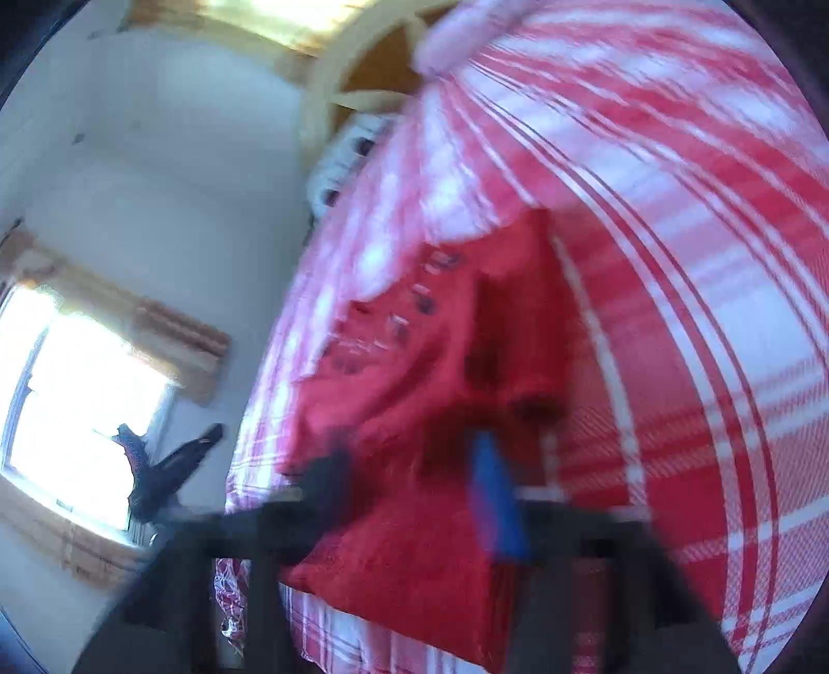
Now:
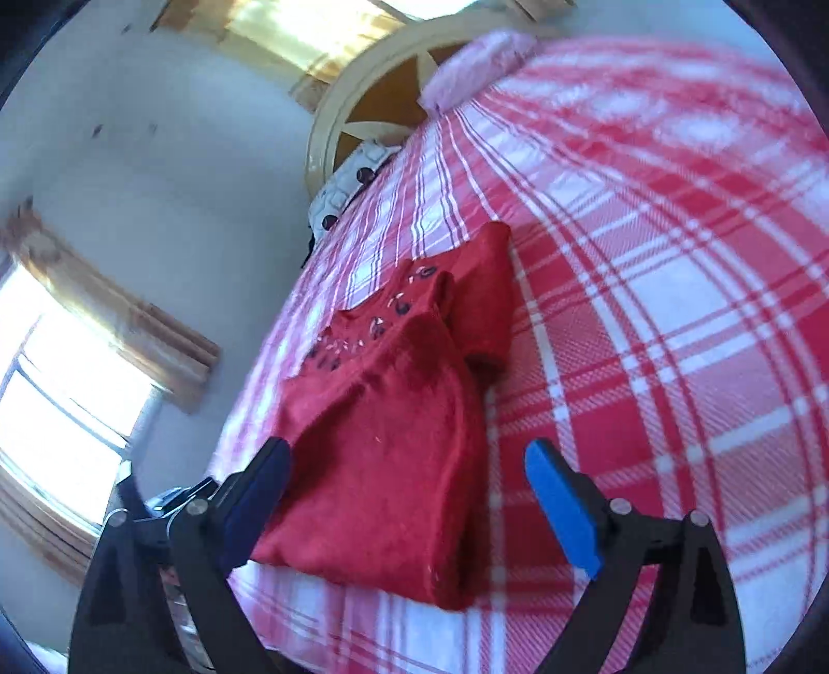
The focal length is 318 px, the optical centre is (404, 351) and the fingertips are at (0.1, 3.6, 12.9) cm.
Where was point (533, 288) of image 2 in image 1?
[590, 295]
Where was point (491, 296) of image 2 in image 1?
[544, 312]
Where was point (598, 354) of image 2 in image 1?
[677, 400]
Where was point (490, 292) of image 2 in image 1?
[542, 306]
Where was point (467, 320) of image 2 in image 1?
[513, 341]
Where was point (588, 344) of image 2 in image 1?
[666, 385]
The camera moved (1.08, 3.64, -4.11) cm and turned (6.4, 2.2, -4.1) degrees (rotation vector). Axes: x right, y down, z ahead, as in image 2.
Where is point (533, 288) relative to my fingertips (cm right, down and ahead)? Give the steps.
Match in image 1: (590, 295)
Lens distortion: large, but it mostly cancels out here
With the camera's turn undone = (590, 295) rotated by (-6.4, -2.2, 4.1) degrees = (574, 344)
Parallax in y = 344 - 288 = 56 px
Pixels from centre = 344 - 351 = -7 px
Depth = (focal length * move down - pixels from centre * move ahead) / parallax = (318 * 3.64 - (-7) * (-4.11)) / 56 = (1157.52 - 28.77) / 56 = 1128.75 / 56 = 20.2 cm
Right of the camera: about 8.8 cm
Down from the camera: about -4.4 cm
From the fingertips = (right, down, depth) - fingertips = (8.8, -4.4, 20.2) - (0.1, 3.6, 12.9) = (8.7, -8.0, 7.3) cm
If I closed now, would that point be between the fingertips? no
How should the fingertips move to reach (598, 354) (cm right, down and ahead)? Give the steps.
Match in image 1: (677, 400)
Lens distortion: too large to triangulate
Depth: about 13.3 cm
Right of the camera: about 9.4 cm
Down from the camera: about 0.1 cm
From the fingertips = (right, down, depth) - fingertips = (9.4, 0.1, 13.3) - (0.1, 3.6, 12.9) = (9.3, -3.5, 0.4) cm
If I closed now, would that point be between the fingertips? no
